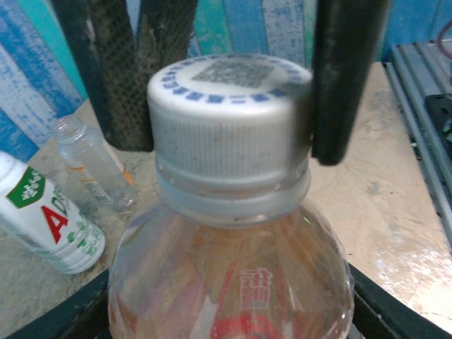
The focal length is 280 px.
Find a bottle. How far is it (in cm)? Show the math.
Position in the image: (38, 215)
Opposite edges: (20, 242), (59, 191)
Size in the image = √((59 − 20)² + (242 − 191)²) = 64 px
Actual size ≈ 6.7 cm
Depth = focal length × actual size / size in the image = 280 × 6.7 / 64 = 29.3 cm
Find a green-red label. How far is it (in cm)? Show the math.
Position in the image: (27, 192)
Opposite edges: (16, 206), (40, 174)
Size in the image = √((40 − 16)² + (206 − 174)²) = 40 px
Actual size ≈ 3.9 cm
Depth = focal length × actual size / size in the image = 280 × 3.9 / 40 = 27.3 cm
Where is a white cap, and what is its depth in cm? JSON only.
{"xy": [231, 133], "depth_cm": 4.3}
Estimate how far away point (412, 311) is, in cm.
5.7
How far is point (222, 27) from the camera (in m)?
0.62
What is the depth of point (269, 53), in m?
0.64
